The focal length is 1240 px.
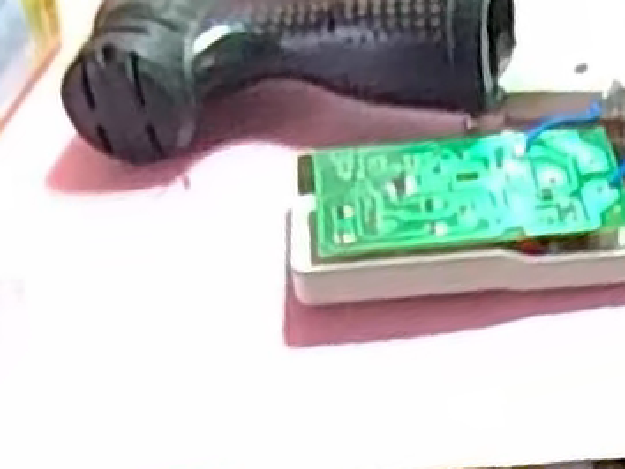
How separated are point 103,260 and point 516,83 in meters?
0.16

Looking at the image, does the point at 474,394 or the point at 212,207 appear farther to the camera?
the point at 212,207

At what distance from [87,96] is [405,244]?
0.429ft

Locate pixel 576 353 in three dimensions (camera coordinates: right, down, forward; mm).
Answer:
(79, 36, 363)

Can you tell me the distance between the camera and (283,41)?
434 millimetres

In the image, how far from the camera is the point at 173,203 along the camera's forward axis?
43.3 centimetres

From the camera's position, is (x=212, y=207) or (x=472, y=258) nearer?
(x=472, y=258)

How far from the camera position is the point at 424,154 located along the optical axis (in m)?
0.41

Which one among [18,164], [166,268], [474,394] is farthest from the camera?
[18,164]

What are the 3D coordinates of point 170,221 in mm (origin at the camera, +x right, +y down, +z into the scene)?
(-47, -4, 427)

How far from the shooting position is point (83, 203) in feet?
1.44

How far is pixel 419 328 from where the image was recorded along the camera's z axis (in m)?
0.38

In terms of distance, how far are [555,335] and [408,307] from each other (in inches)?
1.80

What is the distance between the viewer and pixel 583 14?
458mm

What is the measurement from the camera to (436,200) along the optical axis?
1.272ft

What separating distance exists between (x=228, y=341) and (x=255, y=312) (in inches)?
0.53

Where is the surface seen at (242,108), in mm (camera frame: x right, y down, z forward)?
(-26, -48, 484)

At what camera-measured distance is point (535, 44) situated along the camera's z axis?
455 mm

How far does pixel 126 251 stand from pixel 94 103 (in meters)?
0.06

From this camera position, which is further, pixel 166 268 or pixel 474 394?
pixel 166 268

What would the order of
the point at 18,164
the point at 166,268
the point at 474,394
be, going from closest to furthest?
the point at 474,394, the point at 166,268, the point at 18,164

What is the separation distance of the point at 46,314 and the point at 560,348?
0.16 m

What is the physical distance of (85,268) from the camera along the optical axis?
0.41m
